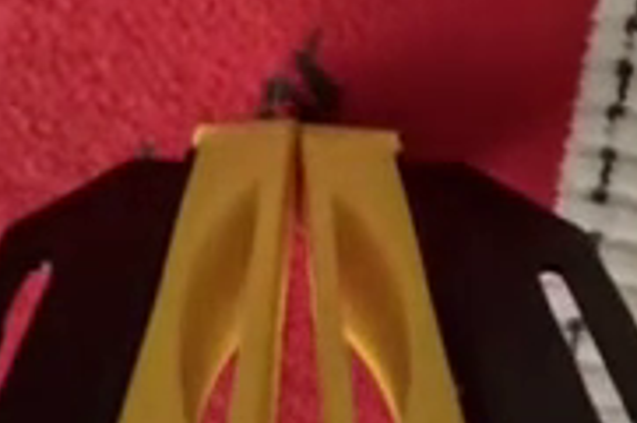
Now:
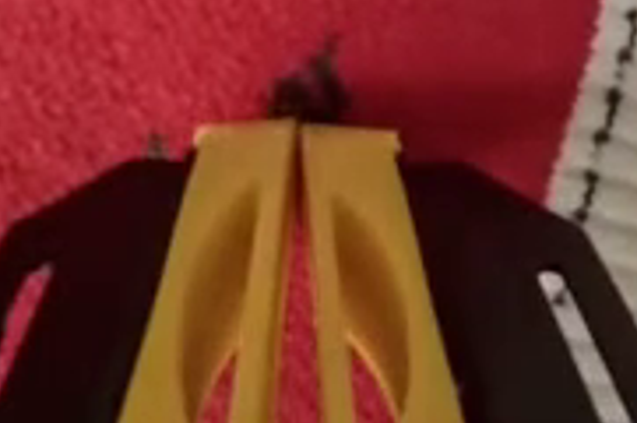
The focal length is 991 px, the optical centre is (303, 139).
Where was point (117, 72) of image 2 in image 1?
[101, 87]
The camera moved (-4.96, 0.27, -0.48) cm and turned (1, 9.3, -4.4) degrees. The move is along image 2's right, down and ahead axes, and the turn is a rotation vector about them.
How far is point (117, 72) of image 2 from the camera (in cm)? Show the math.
Same point in image 1: (101, 87)
Lens distortion: small
Corrected for the turn = (101, 87) rotated by (-1, -9.3, 4.4) degrees = (-69, 80)
Parallax in x = -69 - 117 = -186 px
Pixels from centre = -69 - 303 = -372 px
Depth = (focal length * move right - pixels from centre * move ahead) / parallax = (991 * (-4.96) - (-372) * (-0.48)) / (-186) = (-4915.36 - 178.56) / (-186) = -5093.92 / (-186) = 27.4 cm
